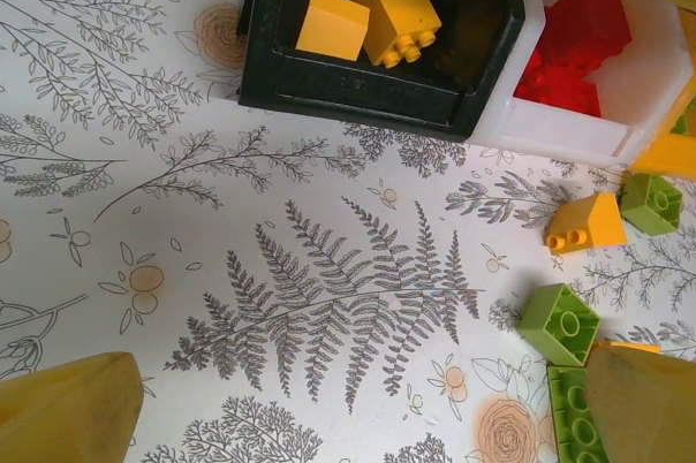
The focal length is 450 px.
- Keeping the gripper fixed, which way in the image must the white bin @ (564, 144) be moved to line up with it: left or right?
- left
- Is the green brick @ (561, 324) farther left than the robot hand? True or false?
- false
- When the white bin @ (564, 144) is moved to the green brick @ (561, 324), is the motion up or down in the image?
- down
